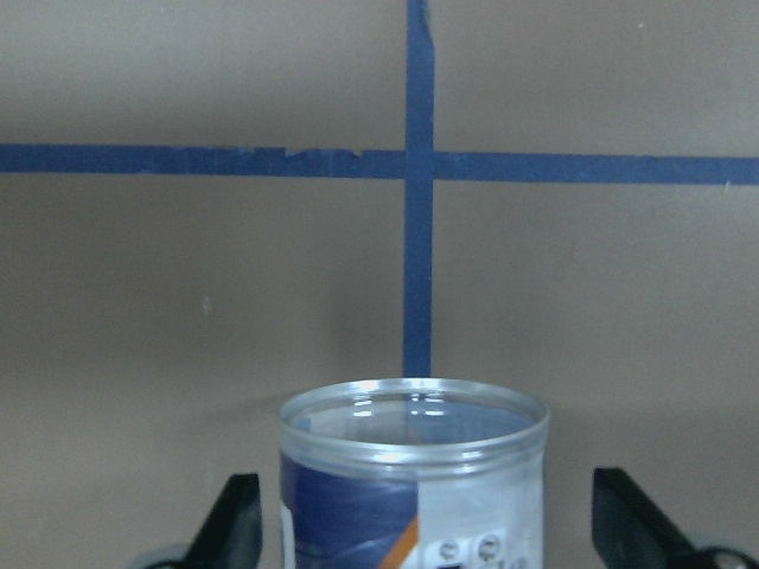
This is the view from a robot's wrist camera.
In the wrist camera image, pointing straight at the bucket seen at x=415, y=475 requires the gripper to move up.
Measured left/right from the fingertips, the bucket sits 0.4 cm left.
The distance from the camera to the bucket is 12.3 cm.
